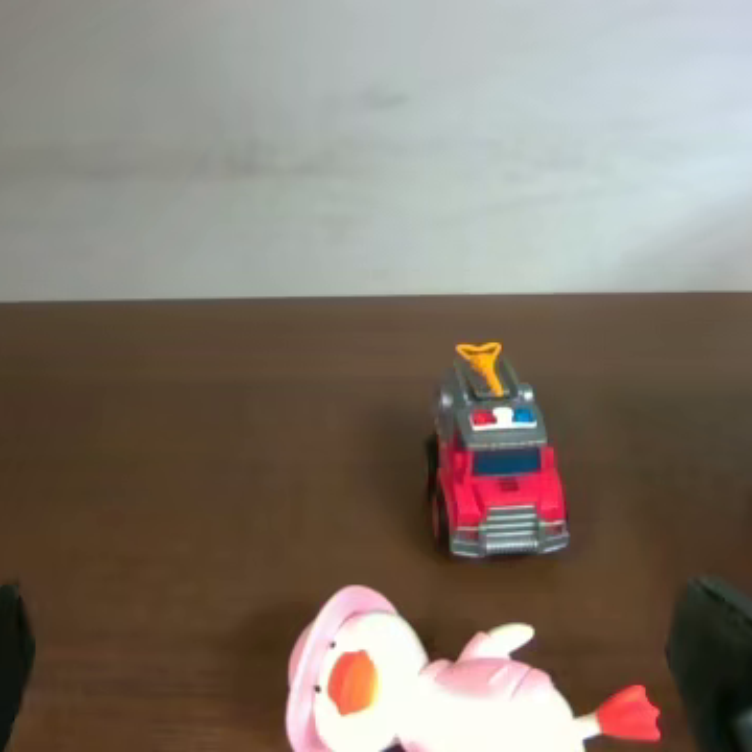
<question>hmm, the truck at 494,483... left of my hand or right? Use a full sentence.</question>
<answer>To center on the truck at 494,483, the arm must translate right.</answer>
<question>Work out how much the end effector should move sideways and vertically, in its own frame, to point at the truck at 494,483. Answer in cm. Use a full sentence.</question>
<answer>Aligning the claw with the truck at 494,483 in the tool frame takes 6.7 centimetres right and 11.7 centimetres down.</answer>
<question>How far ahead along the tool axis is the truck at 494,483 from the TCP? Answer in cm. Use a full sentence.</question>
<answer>The truck at 494,483 lies ahead of the gripper tips, along the gripper axis, by 20.0 centimetres.</answer>
